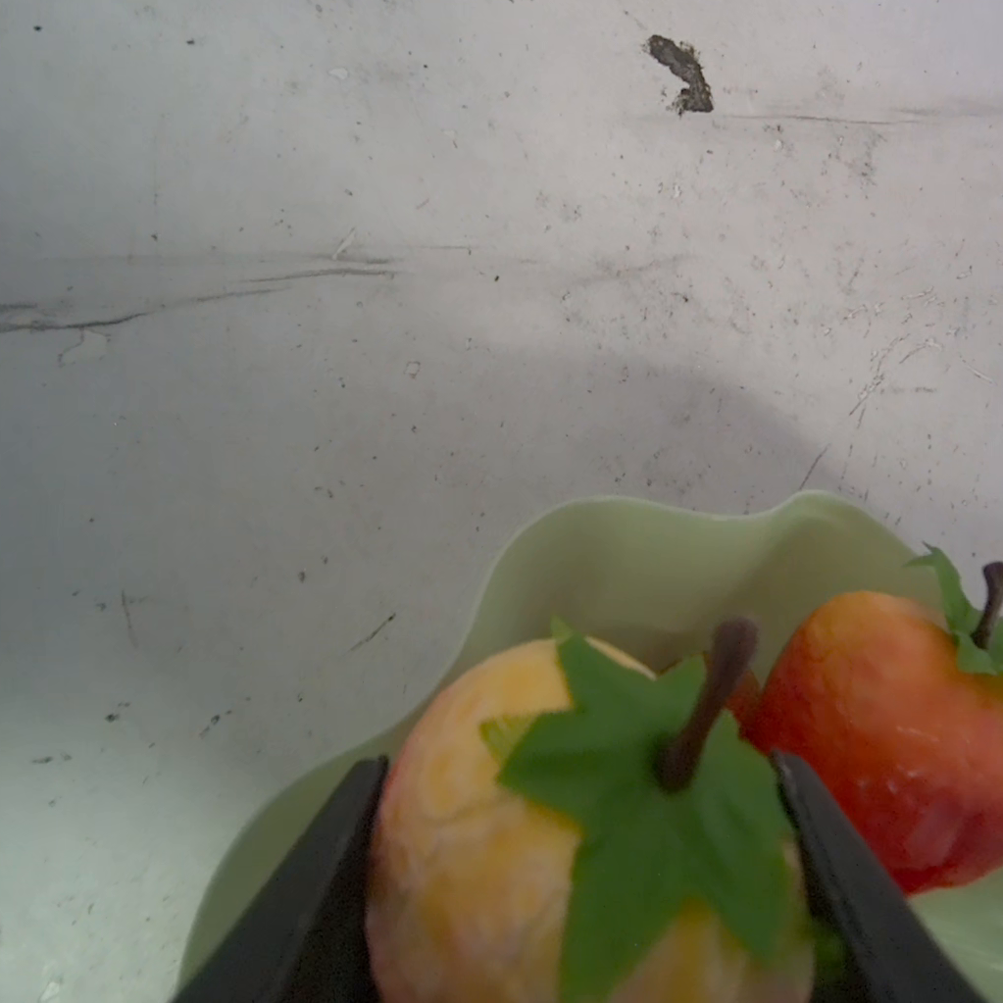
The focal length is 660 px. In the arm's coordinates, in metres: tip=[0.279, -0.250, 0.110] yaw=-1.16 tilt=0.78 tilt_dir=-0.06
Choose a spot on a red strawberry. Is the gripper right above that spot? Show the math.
Red strawberry: pixel (908, 744)
Spot straight below the gripper: (577, 808)
Offset right in the picture ≈ 0.072 m
Offset up in the picture ≈ 0.000 m
Picture right, in the arm's axes = (cos(yaw), sin(yaw)) = (cos(-1.16), sin(-1.16)) = (0.399, -0.917)
Picture up, in the arm's axes = (-sin(yaw), cos(yaw)) = (0.917, 0.399)
Move = offset right · picture right + offset up · picture up = 0.072 · (0.399, -0.917) + 0.000 · (0.917, 0.399) = (0.029, -0.066) m
Goal = tip + move = (0.279, -0.250) + (0.029, -0.066) = (0.308, -0.316) m
Distance to move = √(0.029² + (-0.066)²) = 0.072 m
Lined up (within 0.02 m)? 0.072 ≥ 0.02, so no
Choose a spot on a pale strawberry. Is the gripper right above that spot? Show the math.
Pale strawberry: pixel (472, 825)
Spot straight below the gripper: (577, 808)
Offset right in the picture ≈ -0.020 m
Offset up in the picture ≈ 0.005 m (as if seen from straight overhead; perspective puts the point's pixel below the landing spot)
Picture right, in the arm's axes = (cos(yaw), sin(yaw)) = (cos(-1.16), sin(-1.16)) = (0.399, -0.917)
Picture up, in the arm's axes = (-sin(yaw), cos(yaw)) = (0.917, 0.399)
Move = offset right · picture right + offset up · picture up = -0.020 · (0.399, -0.917) + 0.005 · (0.917, 0.399) = (-0.003, 0.020) m
Goal = tip + move = (0.279, -0.250) + (-0.003, 0.020) = (0.276, -0.230) m
Distance to move = √((-0.003)² + 0.020²) = 0.02022 m
Lined up (within 0.02 m)? 0.02022 ≥ 0.02, so no
